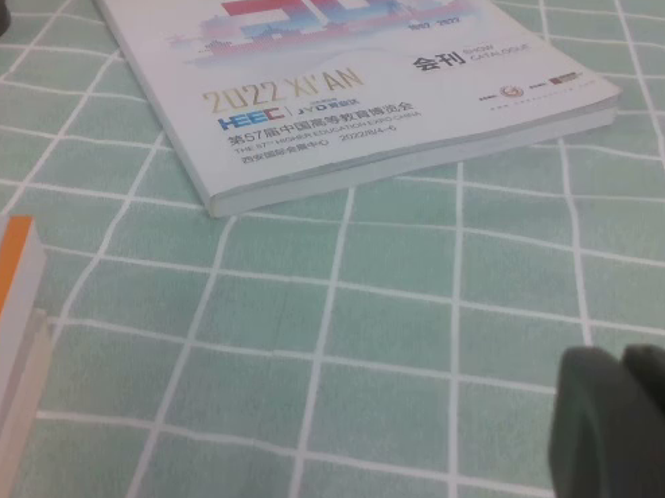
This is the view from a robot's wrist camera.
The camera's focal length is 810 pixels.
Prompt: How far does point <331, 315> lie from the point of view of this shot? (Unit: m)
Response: 0.301 meters.

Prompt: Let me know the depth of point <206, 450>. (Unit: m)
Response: 0.254 meters.

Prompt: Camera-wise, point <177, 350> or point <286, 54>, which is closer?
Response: Point <177, 350>.

